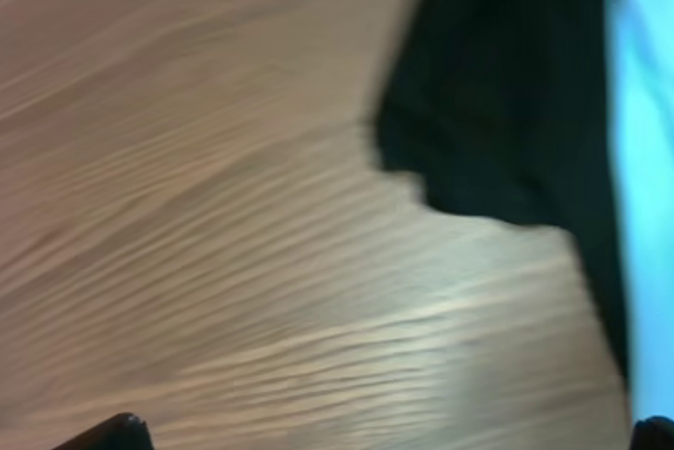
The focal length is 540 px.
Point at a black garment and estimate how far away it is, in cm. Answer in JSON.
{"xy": [490, 123], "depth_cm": 28.7}
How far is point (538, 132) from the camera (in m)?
0.278
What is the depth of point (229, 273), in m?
0.341
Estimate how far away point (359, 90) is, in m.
0.327
